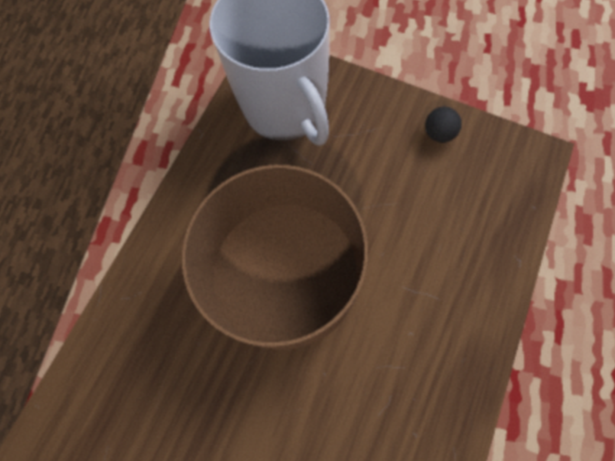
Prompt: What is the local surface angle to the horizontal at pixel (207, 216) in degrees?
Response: 89

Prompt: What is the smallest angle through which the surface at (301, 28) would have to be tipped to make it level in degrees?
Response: 88

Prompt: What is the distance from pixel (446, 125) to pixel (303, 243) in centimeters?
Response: 17.2

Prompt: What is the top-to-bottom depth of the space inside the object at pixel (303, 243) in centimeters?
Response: 8.2

